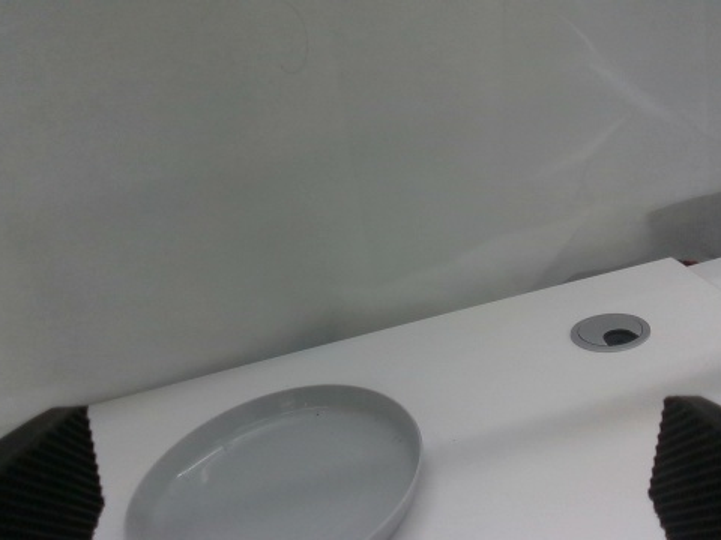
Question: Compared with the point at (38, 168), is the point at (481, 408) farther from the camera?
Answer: No

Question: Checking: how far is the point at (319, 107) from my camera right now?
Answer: 22 inches

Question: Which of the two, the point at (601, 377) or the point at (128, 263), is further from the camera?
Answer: The point at (128, 263)

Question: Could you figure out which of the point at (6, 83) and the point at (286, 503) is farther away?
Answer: The point at (6, 83)

